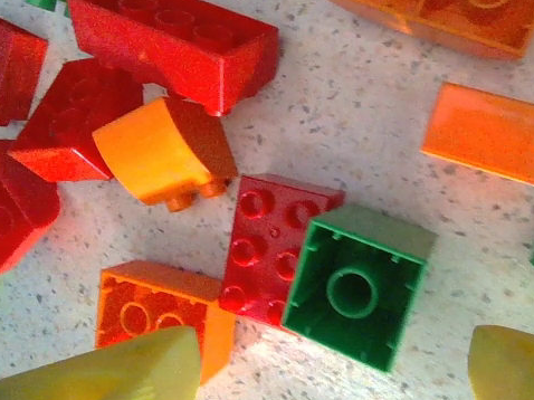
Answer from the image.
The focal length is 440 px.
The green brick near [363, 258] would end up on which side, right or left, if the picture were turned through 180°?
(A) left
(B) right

A

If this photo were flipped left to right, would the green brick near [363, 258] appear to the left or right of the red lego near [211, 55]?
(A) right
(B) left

B

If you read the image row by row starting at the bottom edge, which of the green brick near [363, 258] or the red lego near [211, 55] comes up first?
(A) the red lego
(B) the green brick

B

